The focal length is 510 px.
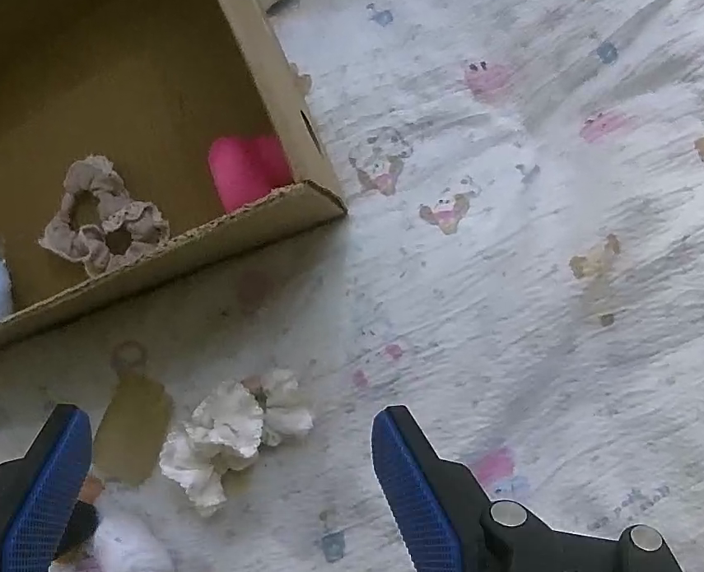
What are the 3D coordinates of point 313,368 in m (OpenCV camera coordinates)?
(-0.014, 0.031, 0.189)

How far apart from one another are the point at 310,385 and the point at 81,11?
0.248 m

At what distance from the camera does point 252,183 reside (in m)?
0.195

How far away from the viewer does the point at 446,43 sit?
23.0 centimetres

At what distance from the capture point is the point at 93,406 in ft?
0.720

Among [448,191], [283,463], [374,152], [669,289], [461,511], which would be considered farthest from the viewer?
[374,152]

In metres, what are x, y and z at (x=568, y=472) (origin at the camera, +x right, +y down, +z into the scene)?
(0.079, 0.063, 0.158)

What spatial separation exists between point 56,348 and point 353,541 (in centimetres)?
18.1

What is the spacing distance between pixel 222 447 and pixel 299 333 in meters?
0.058

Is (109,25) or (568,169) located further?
(109,25)

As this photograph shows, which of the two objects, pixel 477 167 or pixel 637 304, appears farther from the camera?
pixel 477 167

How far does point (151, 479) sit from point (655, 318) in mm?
214

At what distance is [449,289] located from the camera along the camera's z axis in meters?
0.180

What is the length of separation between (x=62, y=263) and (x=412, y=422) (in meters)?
0.220

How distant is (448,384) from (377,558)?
2.49 inches

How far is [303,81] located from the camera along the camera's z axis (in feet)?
0.790

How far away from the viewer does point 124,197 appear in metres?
0.228

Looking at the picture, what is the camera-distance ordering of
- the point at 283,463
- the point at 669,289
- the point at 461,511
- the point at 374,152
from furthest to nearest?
1. the point at 374,152
2. the point at 283,463
3. the point at 669,289
4. the point at 461,511

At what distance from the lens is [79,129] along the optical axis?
24.4cm

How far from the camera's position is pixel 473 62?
0.740ft

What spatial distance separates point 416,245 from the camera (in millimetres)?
194

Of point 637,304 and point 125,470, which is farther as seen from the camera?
point 125,470

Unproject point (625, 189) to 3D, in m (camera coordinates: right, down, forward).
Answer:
(0.106, -0.035, 0.171)
